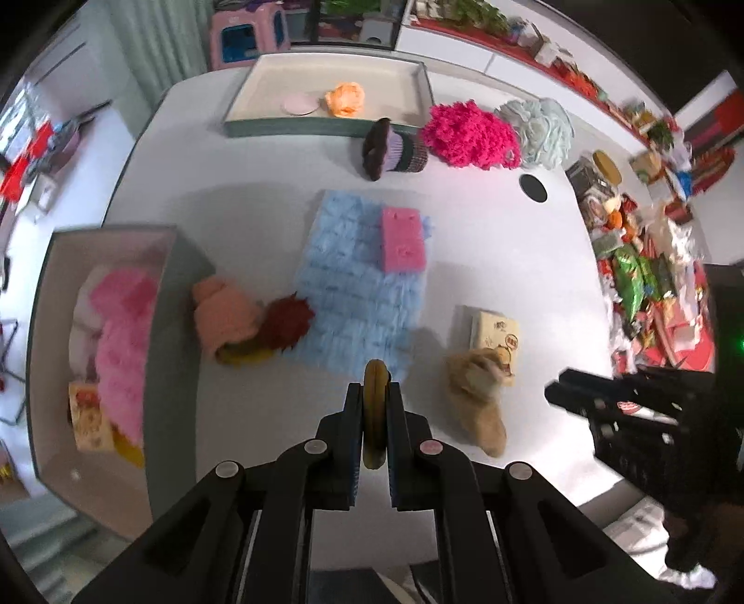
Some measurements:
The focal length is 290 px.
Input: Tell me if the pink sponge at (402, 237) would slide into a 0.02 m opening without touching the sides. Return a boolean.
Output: false
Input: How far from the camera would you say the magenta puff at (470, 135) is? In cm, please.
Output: around 28.5 cm
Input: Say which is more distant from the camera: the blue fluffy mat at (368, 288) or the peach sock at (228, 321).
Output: the blue fluffy mat
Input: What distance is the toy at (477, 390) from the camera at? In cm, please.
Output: around 24.7 cm
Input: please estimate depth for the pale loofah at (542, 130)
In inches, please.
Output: around 11.1 in
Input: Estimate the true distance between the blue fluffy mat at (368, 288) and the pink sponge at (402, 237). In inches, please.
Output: around 2.5 in
